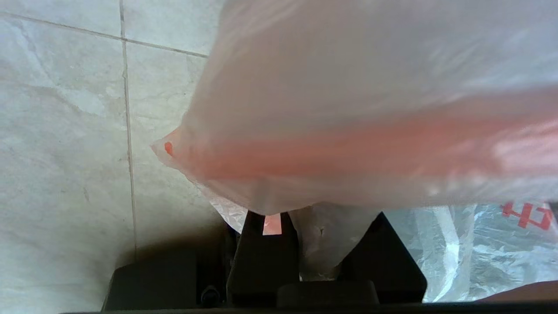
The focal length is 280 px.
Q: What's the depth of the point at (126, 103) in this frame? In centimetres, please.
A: 35.1 centimetres.
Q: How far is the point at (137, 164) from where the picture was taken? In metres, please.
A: 0.424 metres.
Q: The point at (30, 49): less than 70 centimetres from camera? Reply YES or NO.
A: YES.
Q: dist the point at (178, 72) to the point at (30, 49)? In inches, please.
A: 5.8 inches.
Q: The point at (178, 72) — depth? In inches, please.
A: 13.2 inches.
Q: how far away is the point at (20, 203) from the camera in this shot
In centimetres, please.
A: 44.5 centimetres.
